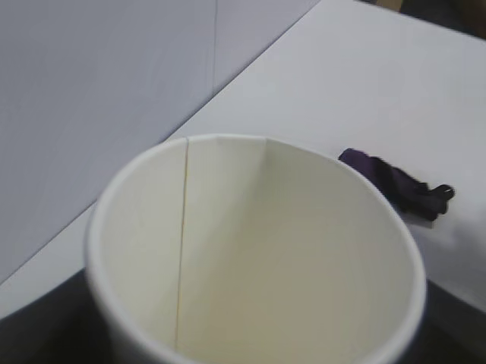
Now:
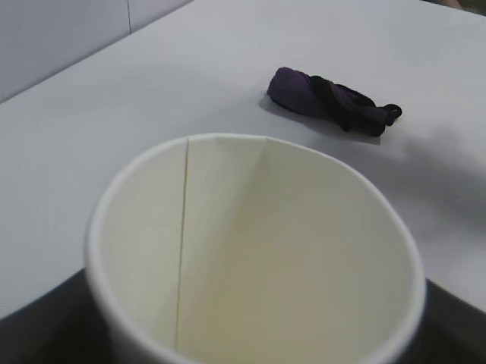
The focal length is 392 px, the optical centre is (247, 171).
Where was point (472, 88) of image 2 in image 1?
out of view
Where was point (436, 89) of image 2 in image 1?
out of view
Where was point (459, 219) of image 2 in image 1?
out of view
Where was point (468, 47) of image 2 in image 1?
out of view
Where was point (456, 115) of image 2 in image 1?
out of view
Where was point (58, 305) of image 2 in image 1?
on the gripper
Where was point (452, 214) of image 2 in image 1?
out of view
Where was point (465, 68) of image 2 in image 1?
out of view
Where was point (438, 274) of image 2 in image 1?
out of view
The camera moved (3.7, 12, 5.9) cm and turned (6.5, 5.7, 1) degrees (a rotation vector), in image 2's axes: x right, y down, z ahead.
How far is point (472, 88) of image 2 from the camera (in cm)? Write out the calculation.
In image 1: out of view, so can't triangulate
Depth by eye ~ 41.0 cm
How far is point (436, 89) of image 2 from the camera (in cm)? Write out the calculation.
In image 1: out of view, so can't triangulate
Depth by eye ~ 40.5 cm
